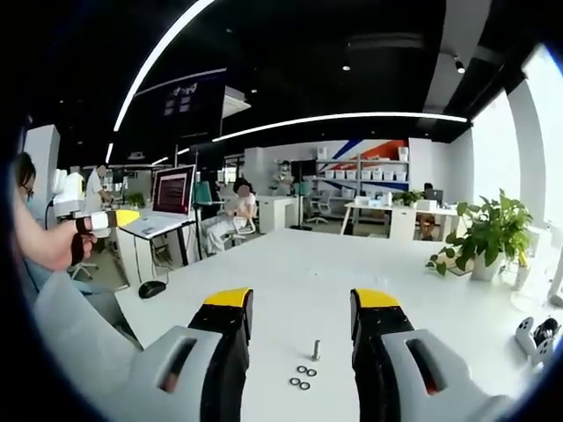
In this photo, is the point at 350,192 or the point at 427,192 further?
the point at 350,192

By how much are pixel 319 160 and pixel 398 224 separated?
3841 millimetres

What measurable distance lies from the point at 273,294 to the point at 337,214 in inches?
219.00

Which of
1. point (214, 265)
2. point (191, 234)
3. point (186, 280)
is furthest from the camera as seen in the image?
point (191, 234)

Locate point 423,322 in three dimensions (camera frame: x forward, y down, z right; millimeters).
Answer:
(316, 285, 317)

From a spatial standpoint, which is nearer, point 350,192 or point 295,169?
point 295,169

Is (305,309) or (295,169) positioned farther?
(295,169)

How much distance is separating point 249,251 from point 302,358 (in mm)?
645

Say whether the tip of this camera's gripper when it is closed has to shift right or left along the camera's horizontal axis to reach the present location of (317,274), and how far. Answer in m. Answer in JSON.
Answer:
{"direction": "right", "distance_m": 0.065}

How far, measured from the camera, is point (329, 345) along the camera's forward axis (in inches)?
11.87

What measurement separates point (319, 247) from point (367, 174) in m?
5.303

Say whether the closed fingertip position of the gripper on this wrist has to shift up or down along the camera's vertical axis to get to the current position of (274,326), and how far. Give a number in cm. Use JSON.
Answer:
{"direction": "down", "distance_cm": 21.7}

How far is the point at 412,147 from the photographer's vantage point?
482.4cm

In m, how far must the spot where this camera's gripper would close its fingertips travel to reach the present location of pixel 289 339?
0.295

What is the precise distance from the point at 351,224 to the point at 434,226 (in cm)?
201.7

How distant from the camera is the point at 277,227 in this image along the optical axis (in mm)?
4474

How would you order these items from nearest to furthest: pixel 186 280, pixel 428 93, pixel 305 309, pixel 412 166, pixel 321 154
pixel 305 309 → pixel 186 280 → pixel 428 93 → pixel 412 166 → pixel 321 154

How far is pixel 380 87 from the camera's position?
108.71 inches

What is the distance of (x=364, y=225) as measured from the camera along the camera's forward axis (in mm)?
4676

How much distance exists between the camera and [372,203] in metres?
3.432

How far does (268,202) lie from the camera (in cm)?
440.6

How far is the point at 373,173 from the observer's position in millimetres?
5555

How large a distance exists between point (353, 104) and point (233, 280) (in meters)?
4.343

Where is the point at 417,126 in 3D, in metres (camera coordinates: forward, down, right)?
(4.421, -2.528, 3.725)

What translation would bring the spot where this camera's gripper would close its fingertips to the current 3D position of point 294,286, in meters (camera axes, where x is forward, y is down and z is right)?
(0.435, 0.196, -0.018)

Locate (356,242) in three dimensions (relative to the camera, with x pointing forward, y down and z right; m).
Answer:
(1.045, 0.200, 0.357)

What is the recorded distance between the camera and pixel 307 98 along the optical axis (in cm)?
352.1
